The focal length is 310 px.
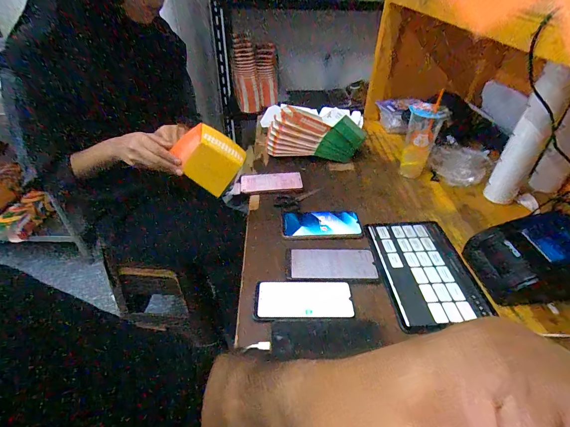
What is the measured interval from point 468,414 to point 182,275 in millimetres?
536

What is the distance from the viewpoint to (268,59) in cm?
147.5

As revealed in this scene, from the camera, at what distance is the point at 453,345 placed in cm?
10.4

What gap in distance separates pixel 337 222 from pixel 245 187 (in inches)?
9.65

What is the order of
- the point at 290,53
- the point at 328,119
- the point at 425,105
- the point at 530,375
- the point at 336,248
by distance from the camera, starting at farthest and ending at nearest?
the point at 290,53 > the point at 328,119 > the point at 425,105 > the point at 336,248 > the point at 530,375

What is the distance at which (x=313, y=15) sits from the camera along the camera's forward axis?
4.069 feet

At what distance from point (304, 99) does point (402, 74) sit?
91.1 cm

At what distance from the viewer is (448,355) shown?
4.07 inches

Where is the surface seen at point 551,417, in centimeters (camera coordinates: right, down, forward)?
(6.9, 5.3, 7.9)

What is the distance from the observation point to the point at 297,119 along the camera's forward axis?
794mm

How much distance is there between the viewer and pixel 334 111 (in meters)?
0.85

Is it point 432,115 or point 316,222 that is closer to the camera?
point 316,222

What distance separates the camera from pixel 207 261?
1.890 feet

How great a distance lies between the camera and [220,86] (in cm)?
159.2

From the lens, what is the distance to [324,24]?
4.226ft

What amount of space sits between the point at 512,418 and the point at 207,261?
0.53 metres

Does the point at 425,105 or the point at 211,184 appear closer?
the point at 211,184

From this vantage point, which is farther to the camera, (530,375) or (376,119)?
(376,119)

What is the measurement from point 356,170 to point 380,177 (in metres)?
0.07

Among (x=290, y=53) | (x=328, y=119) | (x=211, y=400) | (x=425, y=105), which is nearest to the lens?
(x=211, y=400)

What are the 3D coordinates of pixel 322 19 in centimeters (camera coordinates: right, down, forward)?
(15.2, -78.4, 124.2)

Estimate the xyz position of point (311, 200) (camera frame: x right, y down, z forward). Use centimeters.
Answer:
(6.5, -3.2, 74.5)

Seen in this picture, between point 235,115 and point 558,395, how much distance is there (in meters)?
1.68
